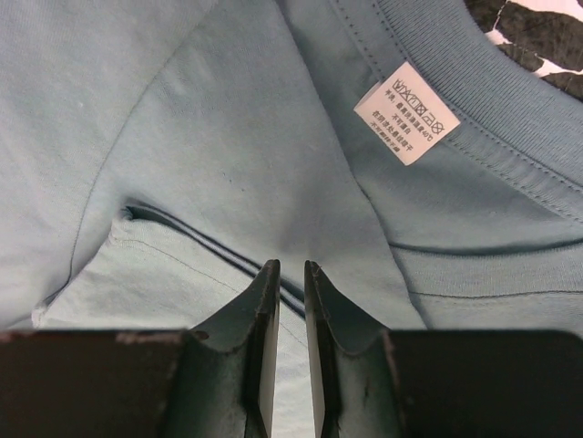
Direction to move the gripper sideways, away from the white label: left.
Horizontal side of the grey-blue cloth at pixel <203, 111> where the fingertips appear: right
